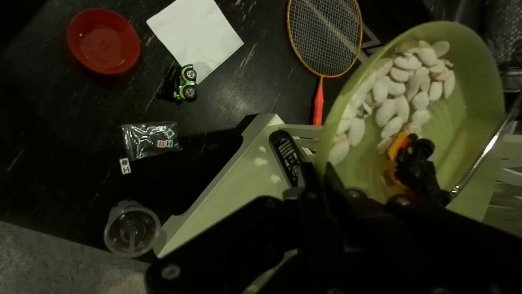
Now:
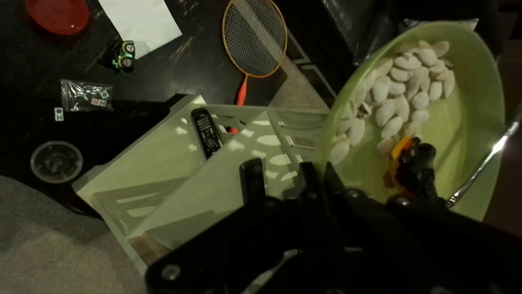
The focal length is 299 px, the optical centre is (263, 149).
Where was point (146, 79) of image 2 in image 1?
[211, 105]
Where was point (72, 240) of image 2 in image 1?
hidden
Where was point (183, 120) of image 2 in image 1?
[261, 148]
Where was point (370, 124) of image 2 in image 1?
moved
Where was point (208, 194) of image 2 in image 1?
hidden
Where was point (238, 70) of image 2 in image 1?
[311, 72]
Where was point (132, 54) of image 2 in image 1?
[194, 81]
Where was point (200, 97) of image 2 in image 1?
[276, 117]
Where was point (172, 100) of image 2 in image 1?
[243, 124]
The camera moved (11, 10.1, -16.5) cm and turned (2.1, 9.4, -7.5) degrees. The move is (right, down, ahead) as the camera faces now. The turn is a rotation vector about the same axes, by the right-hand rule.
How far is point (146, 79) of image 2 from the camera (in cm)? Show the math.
Match in image 1: (211, 105)
Lens distortion: small
Corrected for the turn = (211, 105) rotated by (-2.1, -9.4, 7.5) degrees = (165, 105)
Shift in y = 105 − 79 = 26 px
Pixels from centre = 105 − 149 = -44 px
Depth = (focal length × move down − pixels from centre × move ahead) / shift = (299 × 10.1 − (-44) × (-16.5)) / 26 = (3019.9 − 726) / 26 = 2293.9 / 26 = 88.2 cm
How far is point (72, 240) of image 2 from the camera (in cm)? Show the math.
Match in image 1: hidden, so can't triangulate
Depth by eye ≈ 118.9 cm
